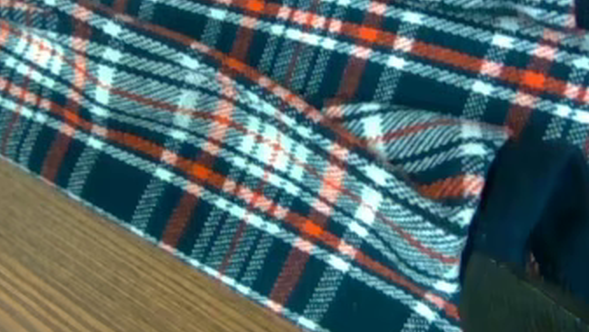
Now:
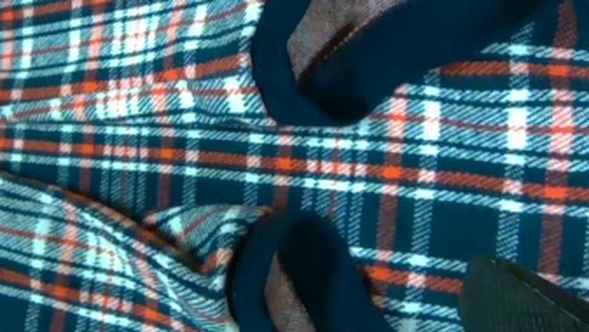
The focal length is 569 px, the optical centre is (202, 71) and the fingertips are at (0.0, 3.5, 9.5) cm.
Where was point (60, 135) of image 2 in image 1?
out of view
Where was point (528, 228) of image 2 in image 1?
out of view
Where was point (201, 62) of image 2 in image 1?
out of view
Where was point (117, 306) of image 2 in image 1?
[268, 209]
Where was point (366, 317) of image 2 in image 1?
out of view
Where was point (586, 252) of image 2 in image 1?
out of view
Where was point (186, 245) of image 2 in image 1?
[383, 153]
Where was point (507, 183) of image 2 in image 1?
out of view
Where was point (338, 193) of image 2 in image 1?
out of view
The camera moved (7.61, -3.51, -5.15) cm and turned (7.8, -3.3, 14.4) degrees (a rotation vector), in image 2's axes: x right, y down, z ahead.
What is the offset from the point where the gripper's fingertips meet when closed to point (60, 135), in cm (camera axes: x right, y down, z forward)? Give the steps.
Match in image 1: out of view, so can't triangulate
Estimated depth ≈ 25.1 cm
Right of the camera = (x - centre x) × depth / focal length = (60 - 202) × 25.1 / 569 = -6.3 cm
Down from the camera = (y - centre y) × depth / focal length = (135 - 71) × 25.1 / 569 = 2.8 cm
Offset = (right, down, depth) - fingertips = (-6.3, 2.8, 25.1) - (0.0, 3.5, 9.5) = (-6.3, -0.7, 15.6) cm
Would the fingertips close on that exact spot? no
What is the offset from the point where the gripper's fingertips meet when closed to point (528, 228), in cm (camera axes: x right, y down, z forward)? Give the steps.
Match in image 1: out of view, so can't triangulate
Estimated depth ≈ 17.5 cm
Right of the camera ≈ 10.2 cm
Down from the camera ≈ 4.9 cm
Offset = (right, down, depth) - fingertips = (10.2, 4.9, 17.5) - (0.0, 3.5, 9.5) = (10.2, 1.4, 8.0) cm
Would the fingertips close on that exact spot? no
